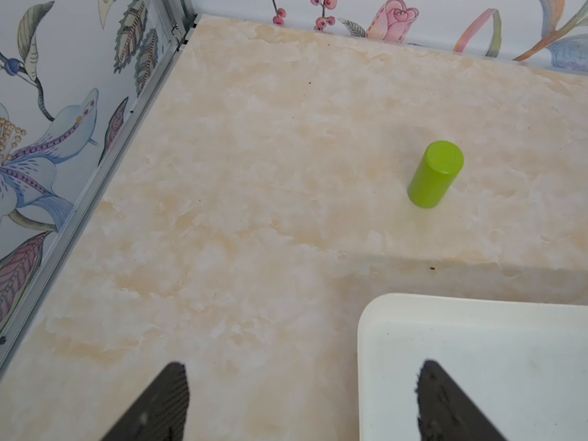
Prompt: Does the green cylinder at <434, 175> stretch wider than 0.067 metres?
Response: no

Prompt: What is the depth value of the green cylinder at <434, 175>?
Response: 27.0 centimetres

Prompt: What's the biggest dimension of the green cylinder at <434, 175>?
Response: 6.1 centimetres

